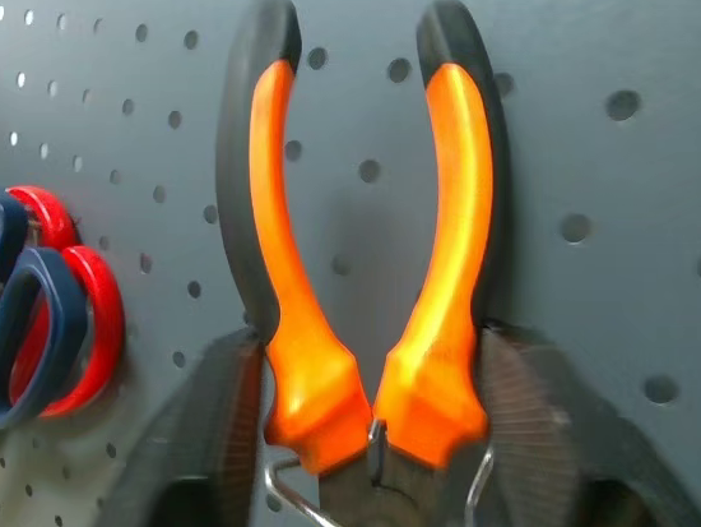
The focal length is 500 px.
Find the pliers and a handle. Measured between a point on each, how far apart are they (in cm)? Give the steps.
Pliers: at (427, 412), depth ~ 8.9 cm
Handle: at (320, 415), depth ~ 9.2 cm
Difference across the image ~ 1.9 cm
Depth difference = 9.2 - 8.9 = 0.3 cm
Straight-line distance = sqrt(difference across the image**2 + depth difference**2) = sqrt(1.9**2 + 0.3**2) = 1.9 cm
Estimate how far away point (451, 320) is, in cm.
9.2
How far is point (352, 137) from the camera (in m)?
0.138
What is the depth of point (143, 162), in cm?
17.8
